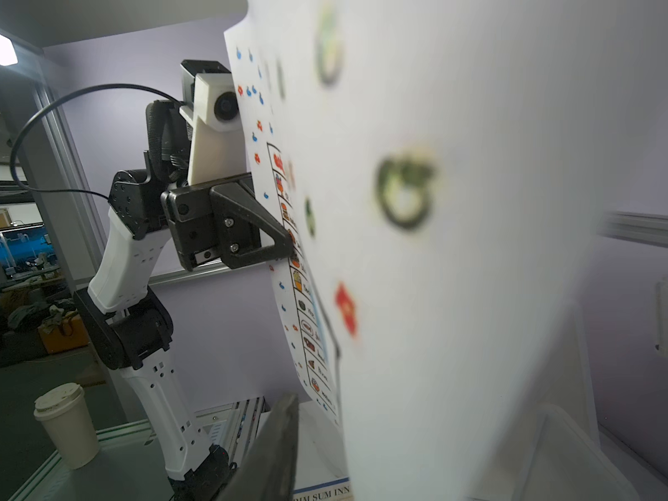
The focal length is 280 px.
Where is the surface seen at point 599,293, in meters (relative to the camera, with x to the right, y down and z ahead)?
(0.493, 0.074, 0.530)

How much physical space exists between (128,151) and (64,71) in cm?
20.1

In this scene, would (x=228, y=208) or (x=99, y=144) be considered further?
(x=99, y=144)

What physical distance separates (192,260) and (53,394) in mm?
793

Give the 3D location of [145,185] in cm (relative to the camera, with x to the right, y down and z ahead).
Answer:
(-19.9, -6.4, 29.3)

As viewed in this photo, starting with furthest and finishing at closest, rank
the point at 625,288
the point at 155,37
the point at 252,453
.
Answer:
the point at 155,37 > the point at 625,288 > the point at 252,453

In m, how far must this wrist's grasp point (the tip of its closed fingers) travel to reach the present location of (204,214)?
0.18

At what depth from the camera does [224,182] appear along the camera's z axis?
22.5 centimetres

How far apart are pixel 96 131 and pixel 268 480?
86.0cm

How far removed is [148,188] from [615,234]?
0.67 meters

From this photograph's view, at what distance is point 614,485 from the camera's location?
21.3 cm

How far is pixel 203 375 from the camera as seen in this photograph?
31.97 inches

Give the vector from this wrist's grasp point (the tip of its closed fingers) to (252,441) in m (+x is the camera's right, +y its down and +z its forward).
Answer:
(-0.198, 0.386, 0.597)

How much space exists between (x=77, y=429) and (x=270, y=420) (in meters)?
0.94

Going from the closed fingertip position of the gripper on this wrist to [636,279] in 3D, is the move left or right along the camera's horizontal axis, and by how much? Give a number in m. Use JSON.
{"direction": "right", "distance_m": 0.490}

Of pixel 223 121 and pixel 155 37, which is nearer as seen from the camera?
pixel 223 121

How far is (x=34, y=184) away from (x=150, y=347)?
0.55 metres

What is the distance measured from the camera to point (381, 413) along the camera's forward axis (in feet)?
0.28

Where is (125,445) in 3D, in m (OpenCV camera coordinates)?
(-0.560, 0.487, 0.756)

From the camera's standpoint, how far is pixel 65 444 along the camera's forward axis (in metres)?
0.69

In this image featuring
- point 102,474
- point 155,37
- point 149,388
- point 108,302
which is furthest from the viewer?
point 102,474

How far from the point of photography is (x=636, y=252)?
451mm

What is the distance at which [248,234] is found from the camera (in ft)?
0.77

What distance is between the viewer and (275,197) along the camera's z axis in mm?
192

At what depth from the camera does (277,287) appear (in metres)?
0.24

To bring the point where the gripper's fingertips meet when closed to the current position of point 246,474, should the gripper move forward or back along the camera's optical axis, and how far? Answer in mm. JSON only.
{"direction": "back", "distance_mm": 34}

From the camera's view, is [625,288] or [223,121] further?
[625,288]
